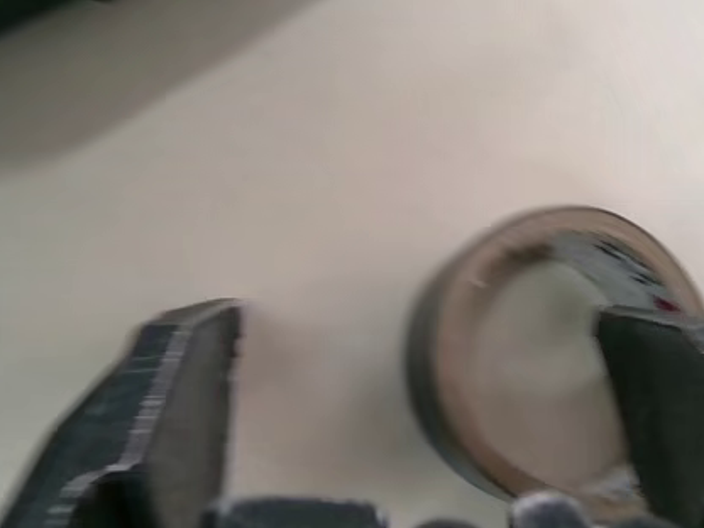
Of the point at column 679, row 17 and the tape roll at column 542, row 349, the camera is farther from the point at column 679, row 17.
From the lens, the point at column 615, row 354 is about 102 mm away.
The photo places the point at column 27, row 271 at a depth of 103 mm.
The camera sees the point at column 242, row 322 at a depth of 108 mm.
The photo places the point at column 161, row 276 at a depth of 108 mm.
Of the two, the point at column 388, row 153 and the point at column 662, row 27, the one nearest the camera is the point at column 388, row 153.
